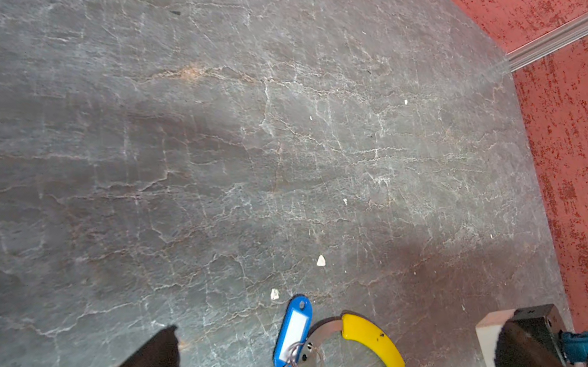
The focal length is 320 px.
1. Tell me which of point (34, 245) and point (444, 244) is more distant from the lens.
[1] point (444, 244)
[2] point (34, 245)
[1]
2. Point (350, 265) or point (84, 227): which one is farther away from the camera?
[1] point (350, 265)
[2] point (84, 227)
[1]
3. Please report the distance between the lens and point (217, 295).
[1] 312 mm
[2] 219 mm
[2]
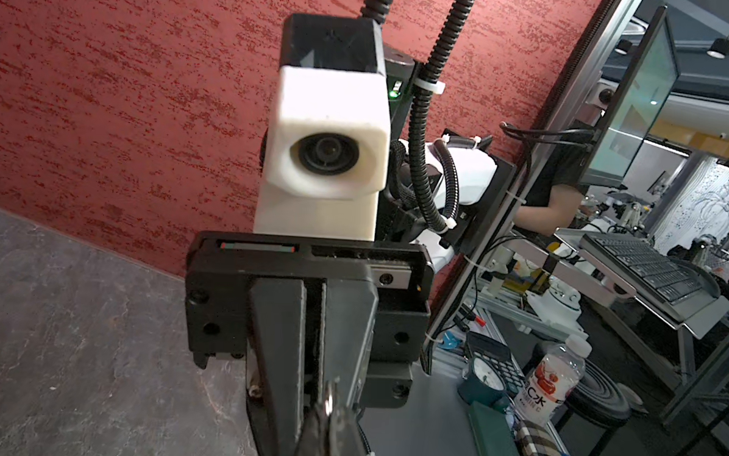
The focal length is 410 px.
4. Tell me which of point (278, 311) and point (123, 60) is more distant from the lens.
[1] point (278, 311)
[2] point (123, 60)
[2]
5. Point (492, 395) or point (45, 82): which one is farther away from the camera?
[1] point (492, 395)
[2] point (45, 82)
[1]
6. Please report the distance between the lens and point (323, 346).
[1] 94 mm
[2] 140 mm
[2]
